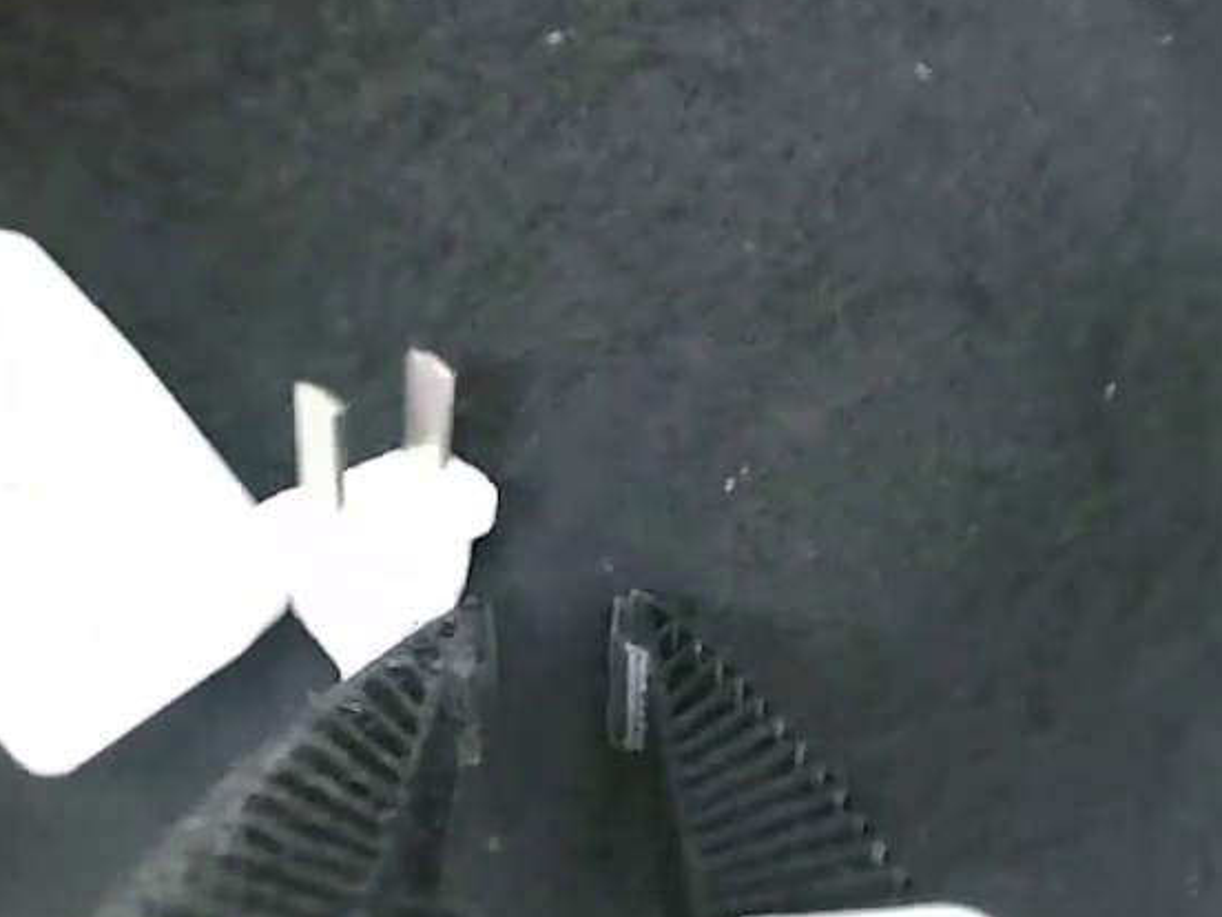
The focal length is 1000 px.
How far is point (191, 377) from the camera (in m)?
0.113
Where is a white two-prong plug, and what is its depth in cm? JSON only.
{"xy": [377, 534], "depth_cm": 11.7}
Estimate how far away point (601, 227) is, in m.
0.109
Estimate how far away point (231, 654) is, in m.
0.117
